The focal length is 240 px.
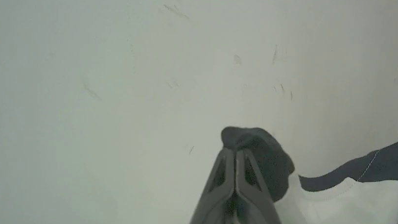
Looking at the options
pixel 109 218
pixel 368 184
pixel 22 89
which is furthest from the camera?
pixel 109 218

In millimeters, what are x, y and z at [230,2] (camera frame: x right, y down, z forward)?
(43, -150, 335)

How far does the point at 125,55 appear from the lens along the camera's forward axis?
0.327m

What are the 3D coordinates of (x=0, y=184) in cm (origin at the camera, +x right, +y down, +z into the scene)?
(-24.5, 9.1, 33.6)

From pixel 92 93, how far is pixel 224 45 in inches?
7.14

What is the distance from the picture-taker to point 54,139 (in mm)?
335

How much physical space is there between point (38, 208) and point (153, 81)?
0.228 metres

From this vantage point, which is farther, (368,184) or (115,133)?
(115,133)

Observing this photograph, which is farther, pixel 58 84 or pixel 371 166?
pixel 58 84

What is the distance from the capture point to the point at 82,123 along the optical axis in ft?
1.105

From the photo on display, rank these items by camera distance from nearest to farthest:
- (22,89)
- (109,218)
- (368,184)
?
(368,184)
(22,89)
(109,218)

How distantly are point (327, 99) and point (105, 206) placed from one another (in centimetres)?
40.1

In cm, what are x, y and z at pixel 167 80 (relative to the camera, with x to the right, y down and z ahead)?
(-4.2, -4.1, 34.4)

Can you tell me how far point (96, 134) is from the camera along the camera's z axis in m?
0.344

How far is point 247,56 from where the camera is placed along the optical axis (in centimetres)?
35.8

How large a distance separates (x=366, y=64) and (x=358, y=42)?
50 millimetres

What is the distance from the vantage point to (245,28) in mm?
347

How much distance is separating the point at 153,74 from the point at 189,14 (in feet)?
0.302

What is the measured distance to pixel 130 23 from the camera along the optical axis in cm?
31.8

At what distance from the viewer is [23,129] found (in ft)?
1.067

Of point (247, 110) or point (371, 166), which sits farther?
point (247, 110)

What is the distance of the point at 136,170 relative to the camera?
1.207 ft

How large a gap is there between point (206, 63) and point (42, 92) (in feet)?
0.658
